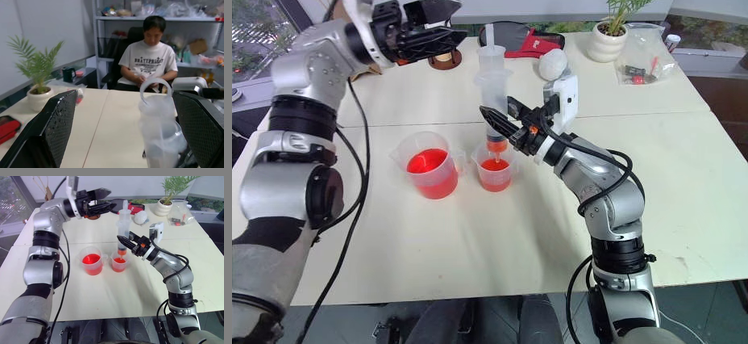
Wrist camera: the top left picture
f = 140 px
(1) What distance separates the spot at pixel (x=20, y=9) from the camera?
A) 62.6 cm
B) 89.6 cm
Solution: B
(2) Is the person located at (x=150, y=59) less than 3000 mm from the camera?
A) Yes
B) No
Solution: A
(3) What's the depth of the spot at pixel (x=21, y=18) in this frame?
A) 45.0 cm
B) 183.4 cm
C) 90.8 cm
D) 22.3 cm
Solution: C
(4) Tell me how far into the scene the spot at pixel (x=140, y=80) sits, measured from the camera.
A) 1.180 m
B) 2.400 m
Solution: A
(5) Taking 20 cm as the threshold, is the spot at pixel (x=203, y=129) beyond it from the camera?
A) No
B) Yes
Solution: A
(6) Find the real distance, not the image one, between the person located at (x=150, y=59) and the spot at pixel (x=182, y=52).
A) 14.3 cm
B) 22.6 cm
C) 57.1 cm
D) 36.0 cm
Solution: C
